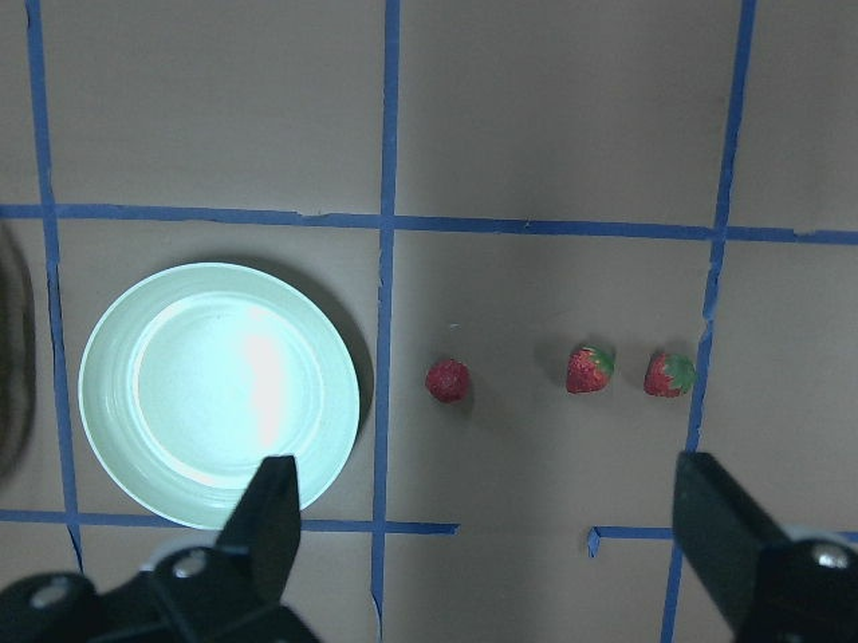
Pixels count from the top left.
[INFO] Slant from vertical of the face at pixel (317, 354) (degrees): 70
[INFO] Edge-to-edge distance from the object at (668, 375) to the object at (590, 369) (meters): 0.029
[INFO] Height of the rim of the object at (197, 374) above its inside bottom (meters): 0.020
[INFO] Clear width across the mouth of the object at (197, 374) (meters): 0.180
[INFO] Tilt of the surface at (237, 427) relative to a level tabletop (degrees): 1
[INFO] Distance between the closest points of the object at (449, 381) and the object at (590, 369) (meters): 0.069
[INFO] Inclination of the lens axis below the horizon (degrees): 78
